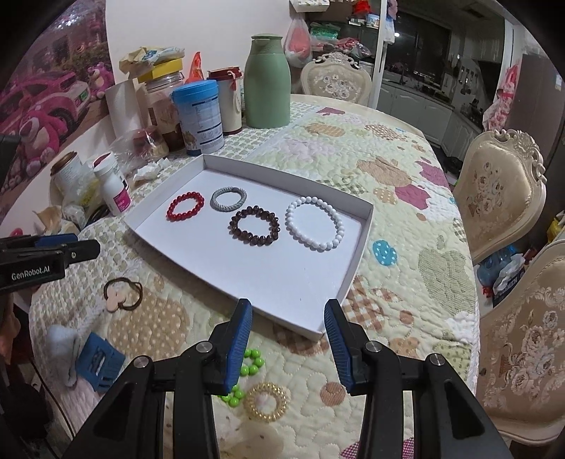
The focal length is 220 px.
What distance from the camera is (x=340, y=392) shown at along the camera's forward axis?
18.0cm

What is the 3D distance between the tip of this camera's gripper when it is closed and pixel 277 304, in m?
0.113

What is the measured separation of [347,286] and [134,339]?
0.867 feet

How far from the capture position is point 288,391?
182 millimetres

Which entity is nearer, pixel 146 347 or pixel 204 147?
pixel 146 347

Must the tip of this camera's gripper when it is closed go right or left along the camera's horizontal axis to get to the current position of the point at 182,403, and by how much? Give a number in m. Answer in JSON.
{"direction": "left", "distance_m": 0.032}

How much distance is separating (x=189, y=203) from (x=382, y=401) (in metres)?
0.373

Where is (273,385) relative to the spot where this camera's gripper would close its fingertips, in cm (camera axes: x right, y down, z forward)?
(-1.1, 9.7, 5.5)

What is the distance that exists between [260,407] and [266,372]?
39 mm

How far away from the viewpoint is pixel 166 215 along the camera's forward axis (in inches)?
12.82

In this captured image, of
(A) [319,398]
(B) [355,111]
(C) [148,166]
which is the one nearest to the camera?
(A) [319,398]

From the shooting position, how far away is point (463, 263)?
0.269 m

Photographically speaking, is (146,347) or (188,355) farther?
(146,347)

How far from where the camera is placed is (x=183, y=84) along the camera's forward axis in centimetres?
39.3

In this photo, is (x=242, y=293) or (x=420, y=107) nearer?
(x=242, y=293)

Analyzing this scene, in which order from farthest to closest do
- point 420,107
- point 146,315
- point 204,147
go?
1. point 420,107
2. point 204,147
3. point 146,315

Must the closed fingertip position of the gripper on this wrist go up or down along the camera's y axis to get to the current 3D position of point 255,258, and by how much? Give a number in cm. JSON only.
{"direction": "up", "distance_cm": 2.5}

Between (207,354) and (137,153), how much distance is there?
0.530 metres

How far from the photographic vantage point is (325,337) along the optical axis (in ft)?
0.715

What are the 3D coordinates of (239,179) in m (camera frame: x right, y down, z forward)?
(-0.083, -0.131, 0.383)

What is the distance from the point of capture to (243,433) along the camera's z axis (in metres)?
0.136

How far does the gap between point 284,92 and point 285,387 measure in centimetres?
63.3

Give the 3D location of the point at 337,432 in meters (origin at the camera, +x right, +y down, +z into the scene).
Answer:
(0.052, 0.180, 0.154)

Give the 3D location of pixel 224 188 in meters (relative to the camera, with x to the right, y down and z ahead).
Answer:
(-0.103, -0.106, 0.354)

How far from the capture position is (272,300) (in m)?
0.242

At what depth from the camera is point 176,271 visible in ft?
0.871

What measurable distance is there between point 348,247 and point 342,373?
0.750 feet
